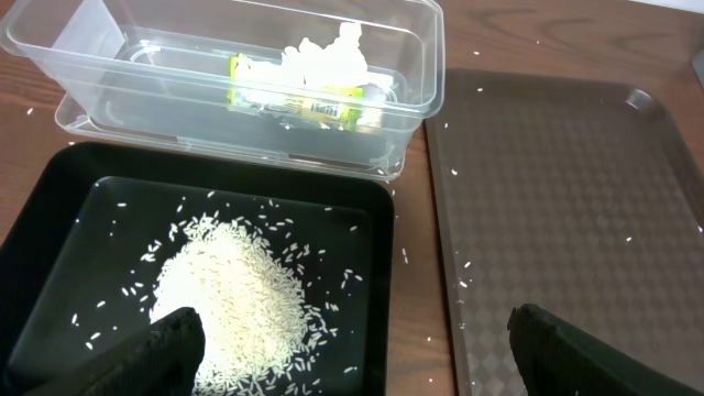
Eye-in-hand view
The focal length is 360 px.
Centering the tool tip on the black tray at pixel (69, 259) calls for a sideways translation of 22.7 cm left.
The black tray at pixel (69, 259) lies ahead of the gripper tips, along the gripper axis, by 16.1 cm.
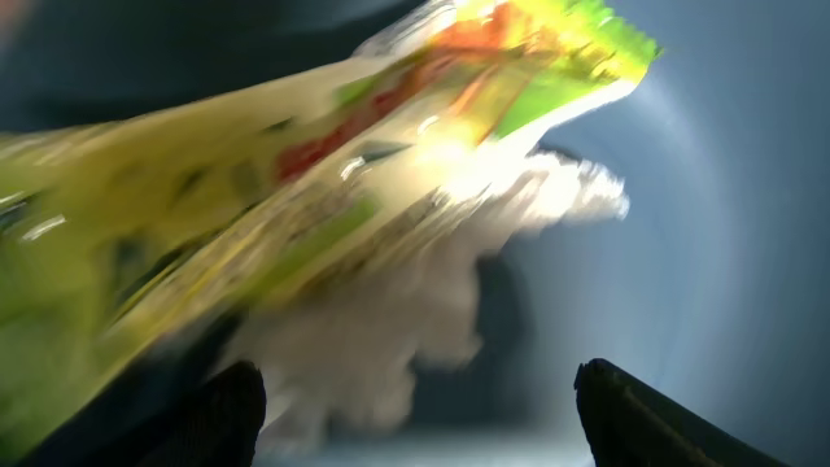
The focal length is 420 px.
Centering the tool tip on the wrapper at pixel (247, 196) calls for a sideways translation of 4.0 cm left.
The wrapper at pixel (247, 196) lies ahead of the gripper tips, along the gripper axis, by 2.4 cm.
